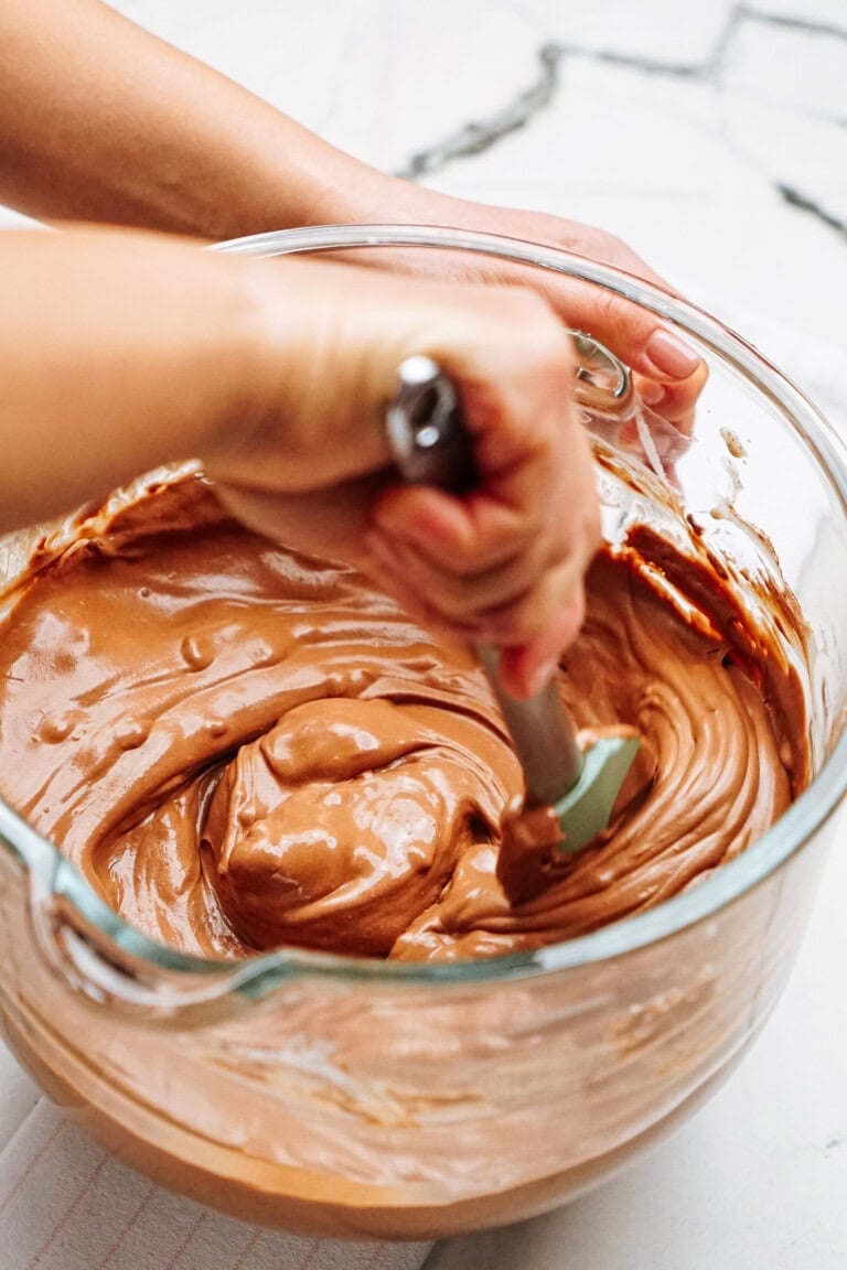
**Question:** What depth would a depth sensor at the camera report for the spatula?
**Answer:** about 0.773 metres

